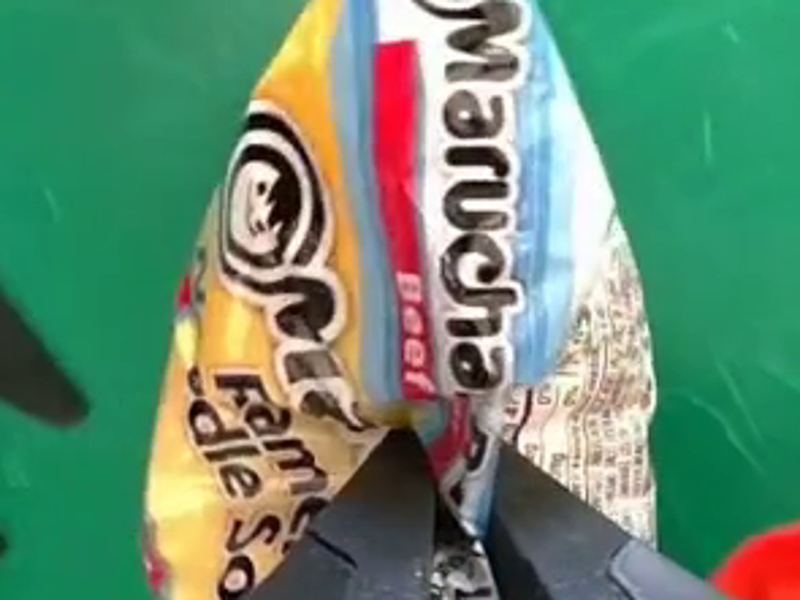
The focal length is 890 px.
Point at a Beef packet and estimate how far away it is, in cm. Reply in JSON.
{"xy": [408, 297], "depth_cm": 8.9}
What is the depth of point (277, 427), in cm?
10.6
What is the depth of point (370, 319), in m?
0.094
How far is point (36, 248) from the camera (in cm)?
23.8
